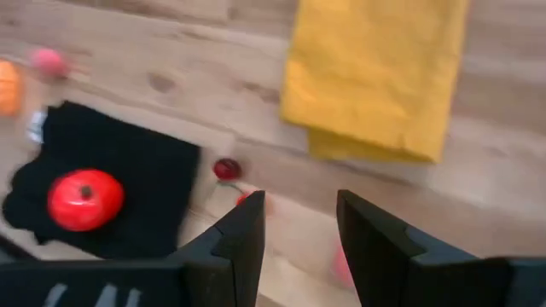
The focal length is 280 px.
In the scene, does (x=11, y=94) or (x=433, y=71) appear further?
(x=11, y=94)

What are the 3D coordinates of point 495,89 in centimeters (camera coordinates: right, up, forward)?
(15.1, 4.5, 19.2)

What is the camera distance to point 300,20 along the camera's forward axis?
0.23 metres

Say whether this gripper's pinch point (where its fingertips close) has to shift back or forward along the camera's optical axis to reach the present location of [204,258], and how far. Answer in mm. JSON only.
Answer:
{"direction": "back", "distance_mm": 52}

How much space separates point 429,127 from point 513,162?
2.46 inches

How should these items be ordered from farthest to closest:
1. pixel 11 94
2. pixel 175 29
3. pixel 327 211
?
pixel 11 94, pixel 175 29, pixel 327 211

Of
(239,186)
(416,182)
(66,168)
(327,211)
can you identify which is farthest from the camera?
(66,168)

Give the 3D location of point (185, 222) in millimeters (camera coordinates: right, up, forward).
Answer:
(-91, -66, 270)

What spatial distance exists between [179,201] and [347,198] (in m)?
0.20

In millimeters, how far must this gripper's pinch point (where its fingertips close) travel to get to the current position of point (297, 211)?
130

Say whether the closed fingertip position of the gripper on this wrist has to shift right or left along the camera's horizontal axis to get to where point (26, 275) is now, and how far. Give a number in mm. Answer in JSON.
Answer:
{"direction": "left", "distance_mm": 43}

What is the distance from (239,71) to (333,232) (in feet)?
0.54

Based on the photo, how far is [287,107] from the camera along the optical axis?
22.2cm

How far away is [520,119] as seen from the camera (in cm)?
18.7

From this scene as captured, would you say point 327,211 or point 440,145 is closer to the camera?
point 440,145

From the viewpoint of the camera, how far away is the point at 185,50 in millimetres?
276

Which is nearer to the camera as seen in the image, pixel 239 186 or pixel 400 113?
pixel 400 113

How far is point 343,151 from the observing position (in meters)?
0.21

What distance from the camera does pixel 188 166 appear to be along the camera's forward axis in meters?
0.26

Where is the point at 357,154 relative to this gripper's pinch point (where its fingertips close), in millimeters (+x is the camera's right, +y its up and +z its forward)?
(49, 18, 102)

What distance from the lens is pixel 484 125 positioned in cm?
19.3

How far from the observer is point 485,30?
0.636 ft

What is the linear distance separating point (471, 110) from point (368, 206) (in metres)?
0.16

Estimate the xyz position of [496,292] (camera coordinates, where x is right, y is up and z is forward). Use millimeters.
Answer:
(30, -19, 38)

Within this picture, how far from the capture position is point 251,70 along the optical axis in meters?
0.25

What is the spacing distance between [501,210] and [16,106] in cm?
53.4

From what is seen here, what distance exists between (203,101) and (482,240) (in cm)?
25.4
